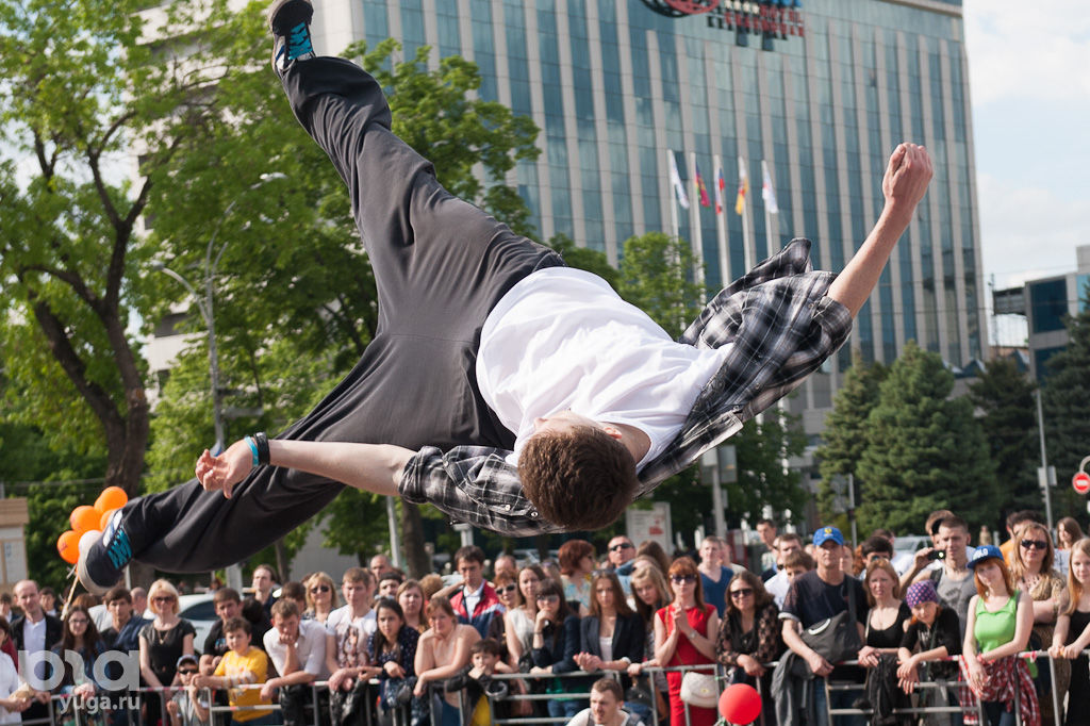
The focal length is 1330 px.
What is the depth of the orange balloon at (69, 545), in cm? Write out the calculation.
Opposite edges: (71, 530), (66, 562)
Physical size ~ 19.0 cm
Apparent size = sqrt((71 - 66)**2 + (562 - 530)**2) = 32 px
Depth = focal length * physical size / apparent size = 1330 * 19.0 / 32 = 789.7 cm
